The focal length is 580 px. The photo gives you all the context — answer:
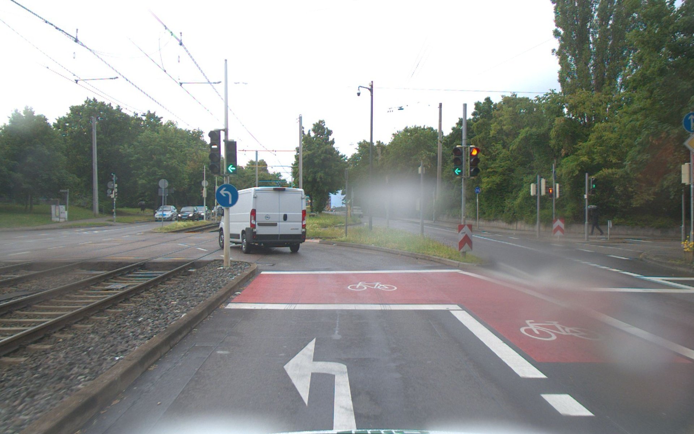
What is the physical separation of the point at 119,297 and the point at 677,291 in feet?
35.3

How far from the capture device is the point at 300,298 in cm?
1014

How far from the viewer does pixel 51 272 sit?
1527 centimetres

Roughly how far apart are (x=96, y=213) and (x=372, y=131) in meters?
41.8

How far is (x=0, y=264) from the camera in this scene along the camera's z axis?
54.4 ft

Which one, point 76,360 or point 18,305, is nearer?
point 76,360

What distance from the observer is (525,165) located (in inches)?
1786

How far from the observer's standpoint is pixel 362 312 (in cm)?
883

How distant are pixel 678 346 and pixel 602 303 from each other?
332cm

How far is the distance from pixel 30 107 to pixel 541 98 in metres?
50.4

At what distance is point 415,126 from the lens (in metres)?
75.8

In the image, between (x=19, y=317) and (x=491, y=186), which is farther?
(x=491, y=186)

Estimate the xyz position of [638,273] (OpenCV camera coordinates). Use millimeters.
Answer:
(7275, 1444, 14849)

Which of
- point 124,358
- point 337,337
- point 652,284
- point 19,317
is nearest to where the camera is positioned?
point 124,358

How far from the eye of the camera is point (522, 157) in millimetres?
44385

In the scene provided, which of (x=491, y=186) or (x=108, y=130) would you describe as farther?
(x=108, y=130)

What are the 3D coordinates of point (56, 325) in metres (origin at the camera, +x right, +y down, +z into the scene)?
(-4.19, 1.51, 8.26)

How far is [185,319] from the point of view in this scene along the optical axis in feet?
24.0

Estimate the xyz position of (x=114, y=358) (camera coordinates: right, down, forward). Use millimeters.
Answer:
(-2315, 1350, 5683)

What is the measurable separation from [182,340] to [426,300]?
4.60 m

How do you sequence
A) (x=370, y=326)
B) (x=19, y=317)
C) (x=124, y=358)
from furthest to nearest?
(x=19, y=317)
(x=370, y=326)
(x=124, y=358)

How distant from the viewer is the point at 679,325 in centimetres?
812

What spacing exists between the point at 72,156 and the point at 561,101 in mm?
55044
